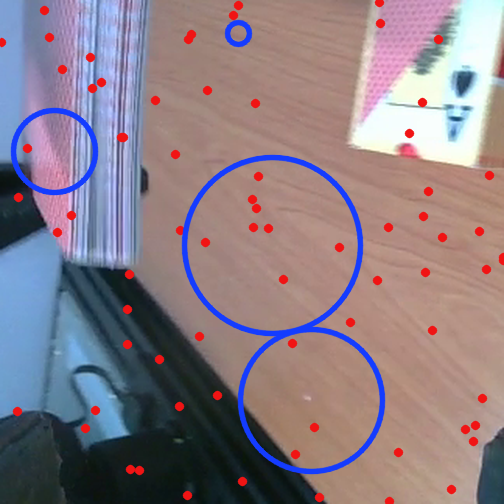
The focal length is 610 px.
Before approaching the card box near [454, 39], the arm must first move 0.064 m to the right and 0.041 m up.
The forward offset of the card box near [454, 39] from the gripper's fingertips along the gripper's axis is 0.162 m.
